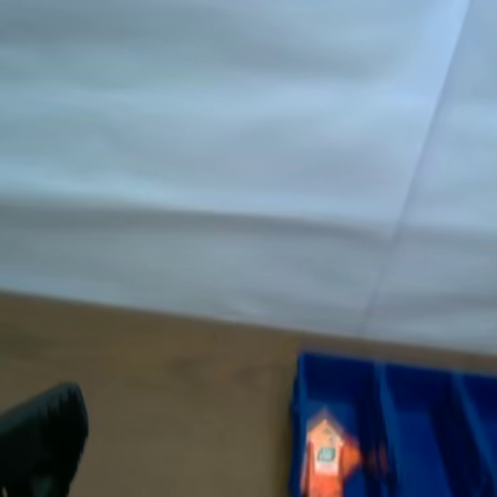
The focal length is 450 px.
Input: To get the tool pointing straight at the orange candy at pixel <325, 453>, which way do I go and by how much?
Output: Right: 1.8 centimetres and down: 32.9 centimetres
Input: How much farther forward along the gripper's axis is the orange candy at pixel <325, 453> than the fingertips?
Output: 25.5 centimetres
